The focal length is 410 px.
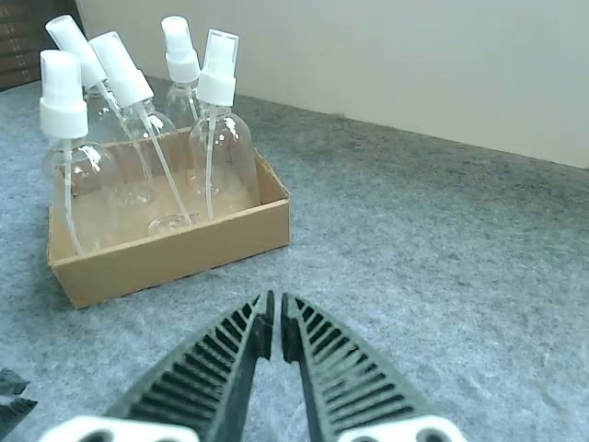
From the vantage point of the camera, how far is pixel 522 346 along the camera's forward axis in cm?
23.6

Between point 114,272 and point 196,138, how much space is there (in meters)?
0.100

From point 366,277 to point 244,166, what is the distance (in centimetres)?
11.4

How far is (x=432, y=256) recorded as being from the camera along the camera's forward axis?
29.7 cm

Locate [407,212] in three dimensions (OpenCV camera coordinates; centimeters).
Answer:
(8.4, -0.8, 33.9)

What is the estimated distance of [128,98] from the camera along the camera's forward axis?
25.8cm

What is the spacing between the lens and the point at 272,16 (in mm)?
466

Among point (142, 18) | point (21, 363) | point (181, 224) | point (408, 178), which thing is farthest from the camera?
point (142, 18)

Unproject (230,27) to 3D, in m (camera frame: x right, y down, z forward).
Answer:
(-0.090, -0.234, 0.503)

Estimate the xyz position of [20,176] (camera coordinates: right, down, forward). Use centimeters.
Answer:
(-27.3, -4.3, 39.9)

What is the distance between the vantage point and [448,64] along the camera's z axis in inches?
15.66

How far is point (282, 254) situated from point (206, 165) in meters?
0.083

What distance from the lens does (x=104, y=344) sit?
0.244 m

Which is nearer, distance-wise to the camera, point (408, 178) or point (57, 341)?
point (57, 341)

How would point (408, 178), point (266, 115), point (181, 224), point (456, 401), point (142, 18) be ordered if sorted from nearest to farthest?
point (456, 401)
point (181, 224)
point (408, 178)
point (266, 115)
point (142, 18)

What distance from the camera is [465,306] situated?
0.261 metres

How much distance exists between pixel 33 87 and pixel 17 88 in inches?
0.91

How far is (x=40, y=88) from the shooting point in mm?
588

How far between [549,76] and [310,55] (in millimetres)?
240

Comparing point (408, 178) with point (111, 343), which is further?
point (408, 178)

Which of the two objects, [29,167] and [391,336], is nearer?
[391,336]

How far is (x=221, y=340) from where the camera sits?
0.107 m

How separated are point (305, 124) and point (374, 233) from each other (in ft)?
0.665
